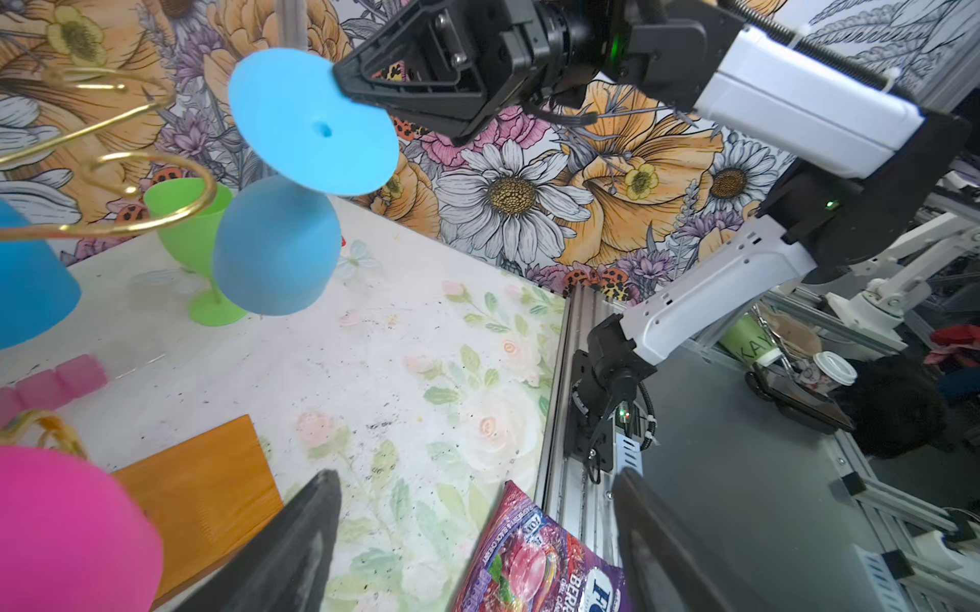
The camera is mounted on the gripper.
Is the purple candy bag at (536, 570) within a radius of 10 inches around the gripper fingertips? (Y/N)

N

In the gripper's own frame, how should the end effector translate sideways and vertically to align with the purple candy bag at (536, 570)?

2.3 inches right, 12.1 inches down

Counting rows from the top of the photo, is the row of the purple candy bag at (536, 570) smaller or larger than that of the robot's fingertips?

larger

